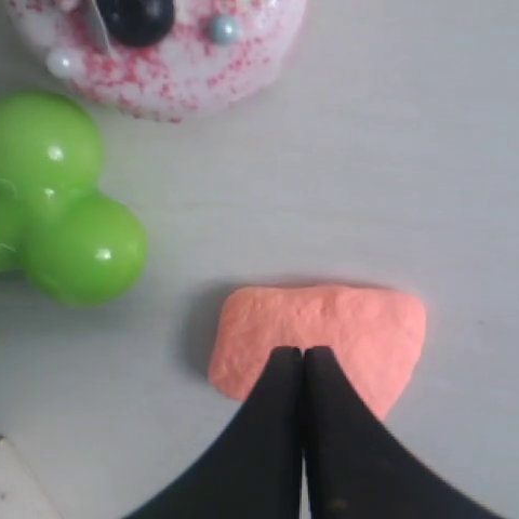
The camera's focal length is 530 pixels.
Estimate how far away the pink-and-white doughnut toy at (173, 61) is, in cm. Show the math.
Physical size ≈ 5.2 cm
Edge pixels: (43, 61), (285, 61)
Apparent size = 285 − 43 = 242 px
Depth = focal length × physical size / apparent size = 530 × 5.2 / 242 = 11.4 cm
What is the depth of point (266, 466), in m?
0.072
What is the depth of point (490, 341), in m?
0.158
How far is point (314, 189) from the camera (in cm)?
15.2
